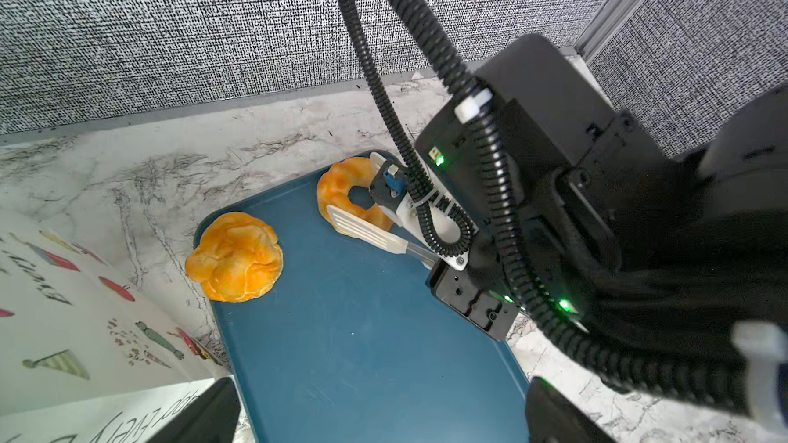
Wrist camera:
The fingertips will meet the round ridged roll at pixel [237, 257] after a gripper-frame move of 13.6 centimetres left, 6.8 centimetres down and 18.6 centimetres forward.
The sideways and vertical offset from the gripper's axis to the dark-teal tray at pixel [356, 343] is 2.2 centimetres left and 16.4 centimetres down.
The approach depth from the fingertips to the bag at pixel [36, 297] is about 5.3 centimetres.
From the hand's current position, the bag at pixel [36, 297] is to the left.
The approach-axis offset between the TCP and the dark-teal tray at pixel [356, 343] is 17.1 centimetres.
